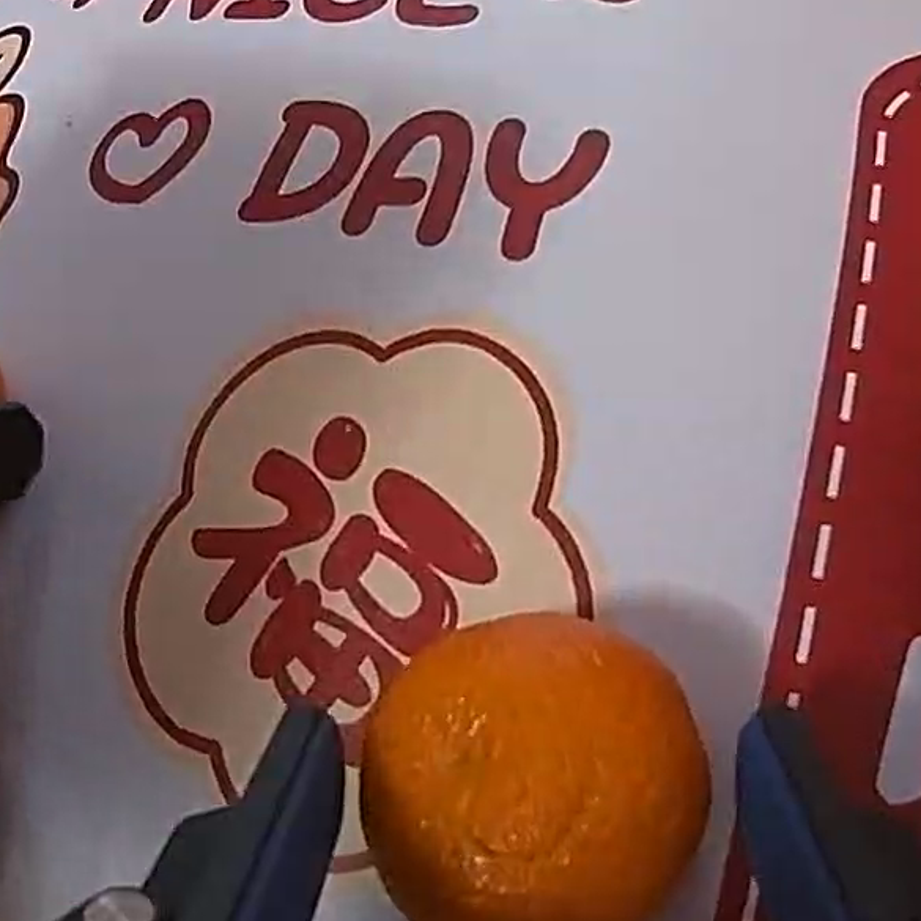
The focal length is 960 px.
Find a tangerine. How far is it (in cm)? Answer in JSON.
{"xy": [531, 761], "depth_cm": 10.1}
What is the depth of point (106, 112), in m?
0.201
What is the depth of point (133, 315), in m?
0.178
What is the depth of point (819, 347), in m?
0.155
